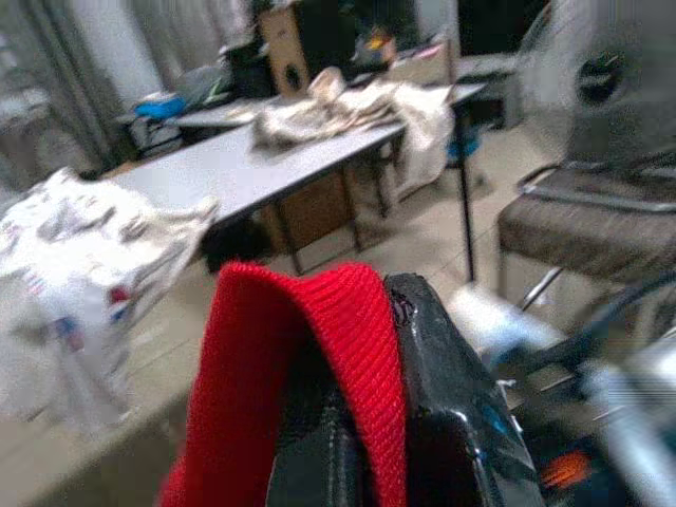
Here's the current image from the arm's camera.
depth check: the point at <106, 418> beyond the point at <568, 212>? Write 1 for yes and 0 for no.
0
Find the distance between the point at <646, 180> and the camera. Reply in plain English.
The distance from the camera to the point at <646, 180> is 103.5 cm.
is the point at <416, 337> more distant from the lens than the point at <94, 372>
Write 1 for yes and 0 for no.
0
